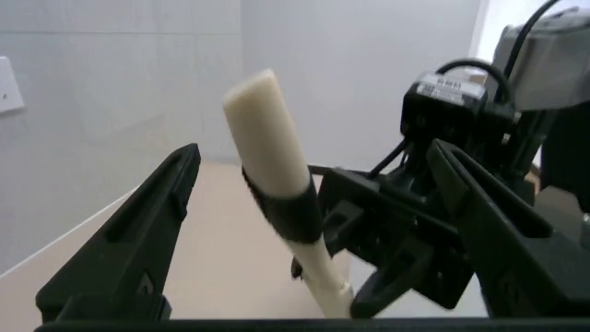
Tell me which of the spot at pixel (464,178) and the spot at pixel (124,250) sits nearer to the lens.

The spot at pixel (124,250)

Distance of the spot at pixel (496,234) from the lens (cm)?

8.4 centimeters

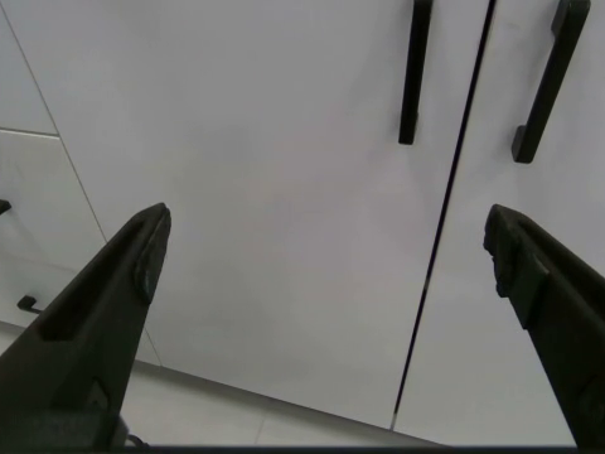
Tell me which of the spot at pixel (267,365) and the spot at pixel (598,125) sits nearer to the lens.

The spot at pixel (598,125)

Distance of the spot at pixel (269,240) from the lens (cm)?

43.6 centimeters

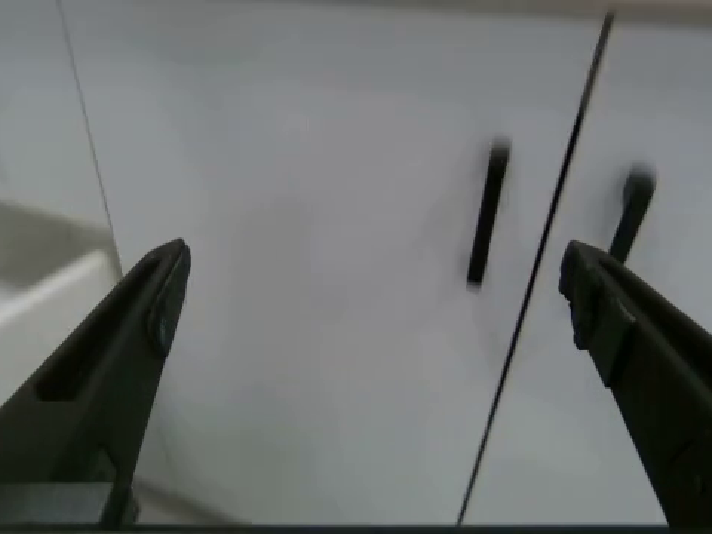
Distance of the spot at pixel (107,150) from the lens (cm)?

43.0 centimeters

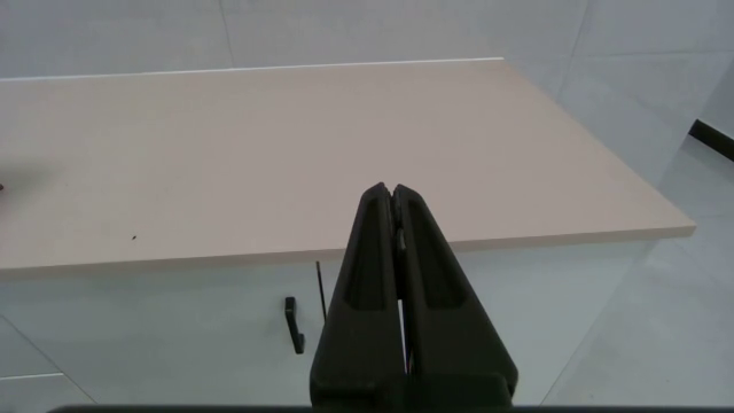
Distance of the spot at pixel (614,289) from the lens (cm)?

50.5 centimeters

